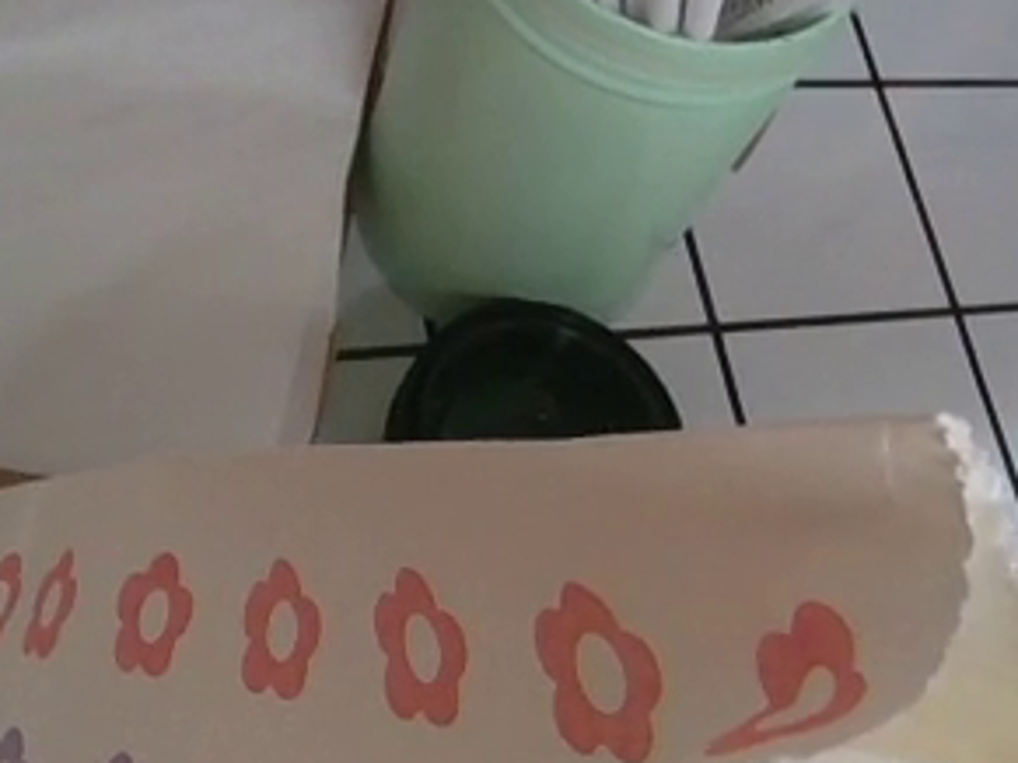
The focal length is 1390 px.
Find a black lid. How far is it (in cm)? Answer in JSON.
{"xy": [515, 369], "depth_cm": 42.2}
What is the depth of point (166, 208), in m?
0.386
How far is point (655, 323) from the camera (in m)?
0.469
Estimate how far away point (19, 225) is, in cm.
37.3
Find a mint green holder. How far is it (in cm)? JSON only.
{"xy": [547, 134], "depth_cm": 35.0}
